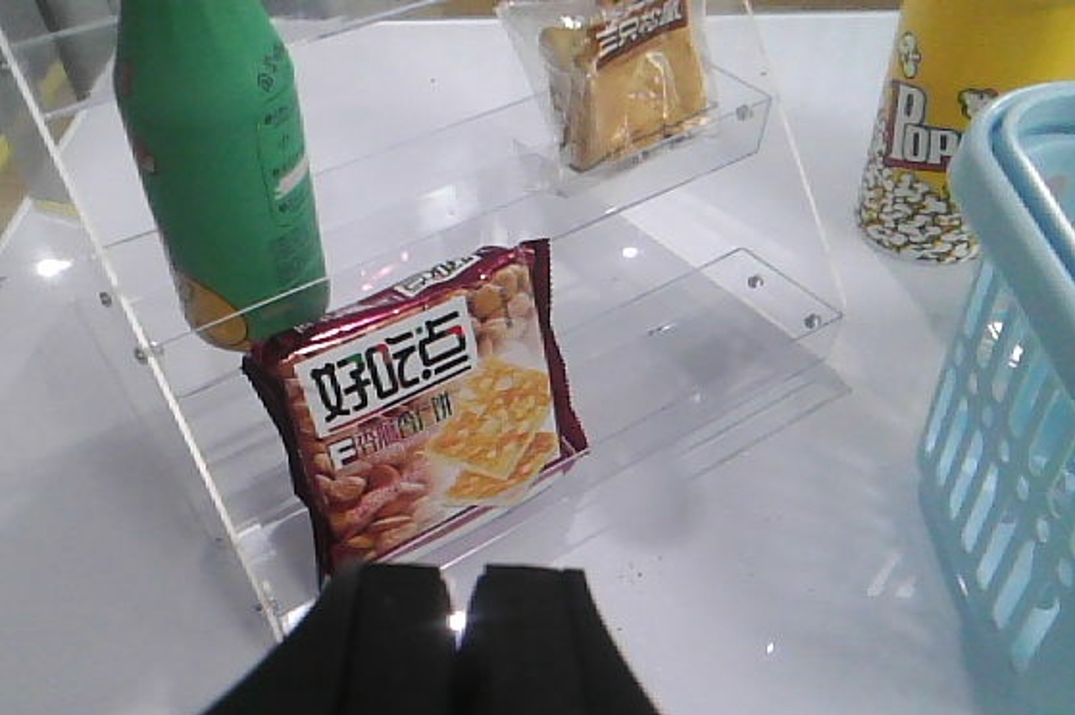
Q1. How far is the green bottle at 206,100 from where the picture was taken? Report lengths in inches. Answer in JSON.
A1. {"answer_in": 13.1}

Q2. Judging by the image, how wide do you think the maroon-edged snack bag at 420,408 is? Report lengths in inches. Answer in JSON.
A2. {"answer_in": 5.4}

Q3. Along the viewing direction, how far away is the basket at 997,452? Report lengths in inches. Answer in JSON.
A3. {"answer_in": 14.9}

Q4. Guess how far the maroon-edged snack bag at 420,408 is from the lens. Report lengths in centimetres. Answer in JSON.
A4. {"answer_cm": 40.5}

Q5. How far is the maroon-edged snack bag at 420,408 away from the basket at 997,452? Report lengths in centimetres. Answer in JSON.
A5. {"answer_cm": 23.3}

